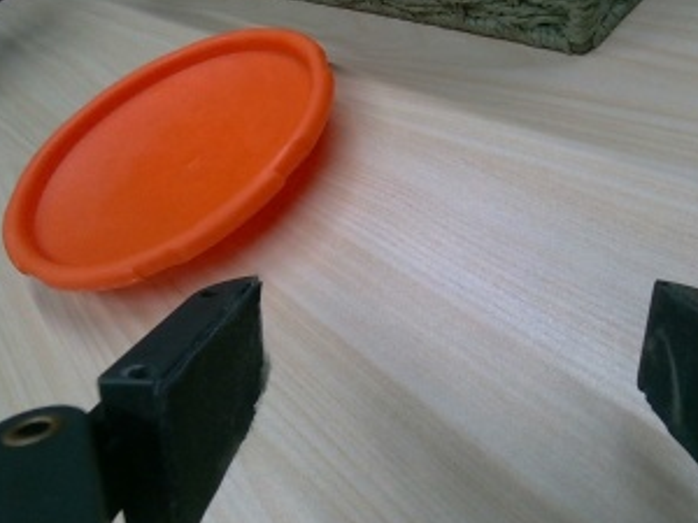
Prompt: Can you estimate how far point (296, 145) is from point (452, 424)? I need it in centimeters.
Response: 10.8

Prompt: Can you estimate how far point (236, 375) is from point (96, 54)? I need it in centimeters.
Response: 37.0

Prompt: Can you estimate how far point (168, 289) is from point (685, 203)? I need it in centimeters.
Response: 17.6

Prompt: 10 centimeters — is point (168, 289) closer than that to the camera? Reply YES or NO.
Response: NO

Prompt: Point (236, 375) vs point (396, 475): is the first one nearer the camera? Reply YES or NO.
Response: YES

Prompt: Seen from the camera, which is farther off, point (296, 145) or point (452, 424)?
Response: point (296, 145)

